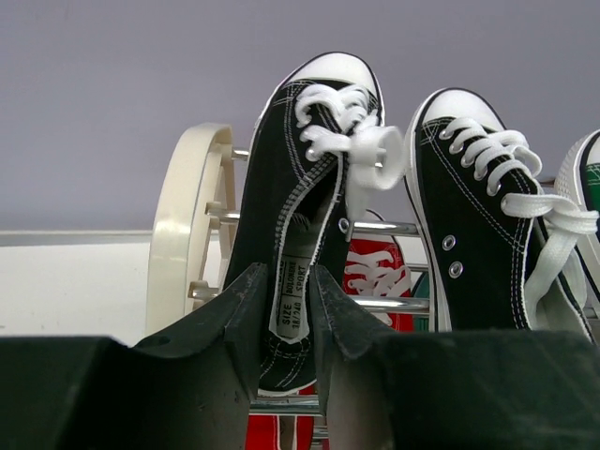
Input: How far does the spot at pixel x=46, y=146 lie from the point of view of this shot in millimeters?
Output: 456 millimetres
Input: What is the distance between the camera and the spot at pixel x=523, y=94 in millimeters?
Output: 450 millimetres
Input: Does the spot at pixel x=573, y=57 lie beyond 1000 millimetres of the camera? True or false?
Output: false
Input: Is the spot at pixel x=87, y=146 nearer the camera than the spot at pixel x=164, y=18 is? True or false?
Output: false
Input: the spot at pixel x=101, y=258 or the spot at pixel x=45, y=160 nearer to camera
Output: the spot at pixel x=45, y=160
